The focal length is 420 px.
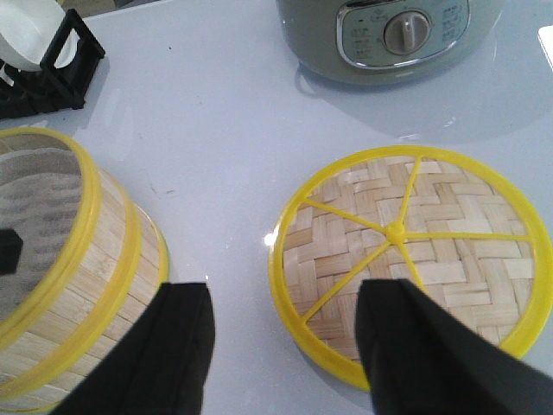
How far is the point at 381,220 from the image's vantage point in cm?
35.0

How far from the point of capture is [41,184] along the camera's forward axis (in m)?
0.40

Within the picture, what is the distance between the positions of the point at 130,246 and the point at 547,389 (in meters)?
0.34

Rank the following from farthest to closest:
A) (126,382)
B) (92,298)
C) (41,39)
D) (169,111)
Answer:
(41,39), (169,111), (92,298), (126,382)

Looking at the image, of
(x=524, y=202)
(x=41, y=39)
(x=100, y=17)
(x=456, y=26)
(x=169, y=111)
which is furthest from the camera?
(x=100, y=17)

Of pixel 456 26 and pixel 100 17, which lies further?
pixel 100 17

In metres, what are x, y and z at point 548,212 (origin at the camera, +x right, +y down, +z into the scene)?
(0.230, 0.012, 0.360)

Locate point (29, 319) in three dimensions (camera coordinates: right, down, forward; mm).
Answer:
(-160, 80, 282)

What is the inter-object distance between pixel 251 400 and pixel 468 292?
18.4 centimetres

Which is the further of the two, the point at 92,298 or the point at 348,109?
the point at 348,109

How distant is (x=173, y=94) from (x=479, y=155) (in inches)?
15.00

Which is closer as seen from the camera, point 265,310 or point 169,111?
point 265,310

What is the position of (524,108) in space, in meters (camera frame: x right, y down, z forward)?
(0.246, -0.087, 0.421)

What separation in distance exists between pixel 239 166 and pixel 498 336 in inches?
11.49

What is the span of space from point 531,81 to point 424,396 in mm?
460

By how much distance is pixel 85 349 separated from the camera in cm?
33.1

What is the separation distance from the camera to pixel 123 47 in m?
0.67

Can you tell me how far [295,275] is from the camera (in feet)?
1.18

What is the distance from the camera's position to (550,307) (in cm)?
30.2

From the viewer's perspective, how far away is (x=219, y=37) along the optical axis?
0.62m

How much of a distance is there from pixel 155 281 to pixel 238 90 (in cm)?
27.0

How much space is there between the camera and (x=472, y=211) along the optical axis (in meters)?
0.34

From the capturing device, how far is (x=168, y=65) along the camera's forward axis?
2.004 ft
